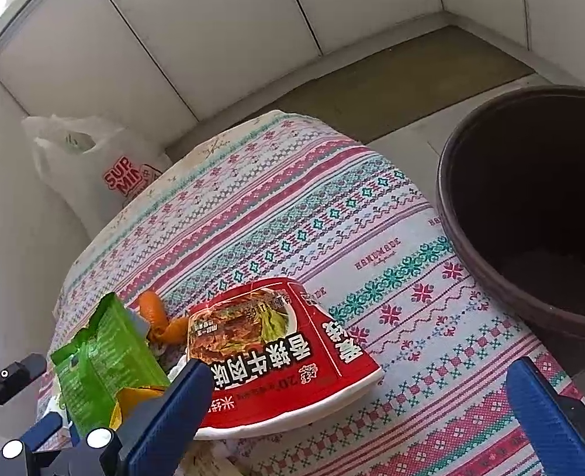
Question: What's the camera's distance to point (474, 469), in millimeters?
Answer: 165 millimeters

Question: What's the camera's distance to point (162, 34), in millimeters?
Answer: 787 millimeters

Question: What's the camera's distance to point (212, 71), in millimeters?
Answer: 905 millimeters

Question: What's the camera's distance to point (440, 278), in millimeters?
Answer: 246 millimeters

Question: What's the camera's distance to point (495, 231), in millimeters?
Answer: 401 millimeters

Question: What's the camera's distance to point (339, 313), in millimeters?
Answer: 270 millimeters

